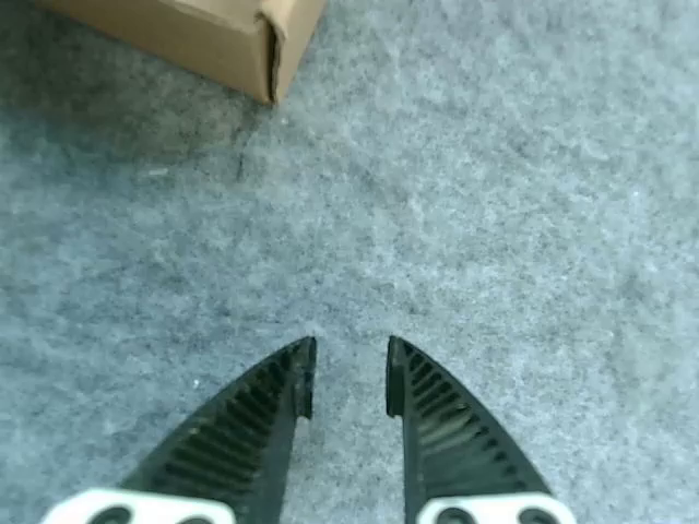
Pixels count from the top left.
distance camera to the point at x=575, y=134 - 5.9 inches
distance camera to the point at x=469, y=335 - 5.5 inches
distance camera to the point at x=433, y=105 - 5.7 inches
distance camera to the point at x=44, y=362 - 4.8 inches
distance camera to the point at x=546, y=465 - 5.5 inches
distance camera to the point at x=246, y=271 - 5.2 inches
